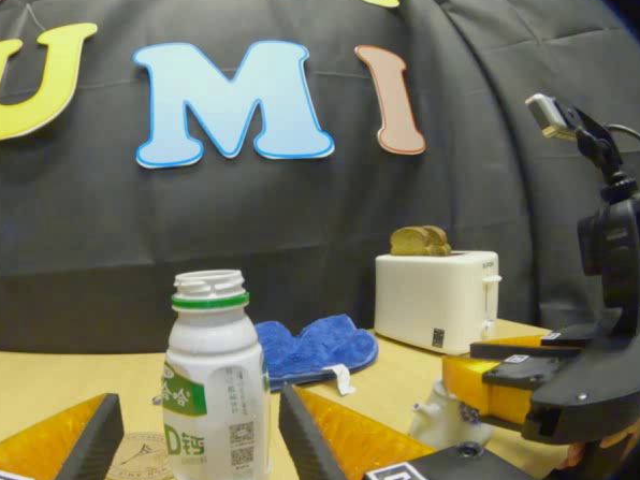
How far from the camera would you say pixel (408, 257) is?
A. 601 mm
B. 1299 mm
A
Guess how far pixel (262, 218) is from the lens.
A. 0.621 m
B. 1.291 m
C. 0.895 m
A
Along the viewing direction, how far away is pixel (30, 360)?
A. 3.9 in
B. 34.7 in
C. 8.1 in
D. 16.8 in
D
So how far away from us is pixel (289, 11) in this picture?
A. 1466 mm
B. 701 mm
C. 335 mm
B
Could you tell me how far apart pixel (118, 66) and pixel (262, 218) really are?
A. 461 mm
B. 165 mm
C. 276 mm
A
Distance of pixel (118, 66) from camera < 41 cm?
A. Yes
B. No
B
